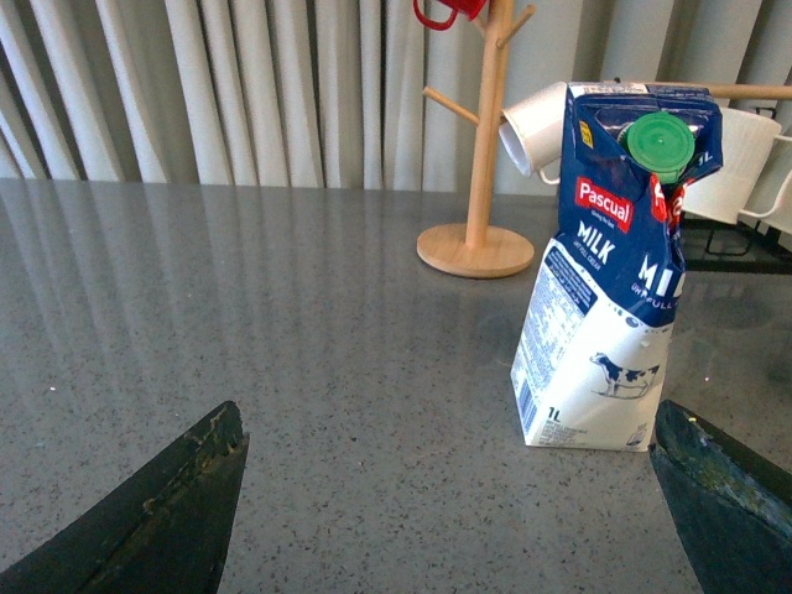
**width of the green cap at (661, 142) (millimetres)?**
29 millimetres

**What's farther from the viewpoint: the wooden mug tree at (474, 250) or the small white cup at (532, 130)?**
The wooden mug tree is further away.

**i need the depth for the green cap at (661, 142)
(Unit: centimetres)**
Roughly 22 centimetres.

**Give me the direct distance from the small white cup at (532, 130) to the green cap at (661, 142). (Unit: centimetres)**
Somewhere around 25 centimetres.

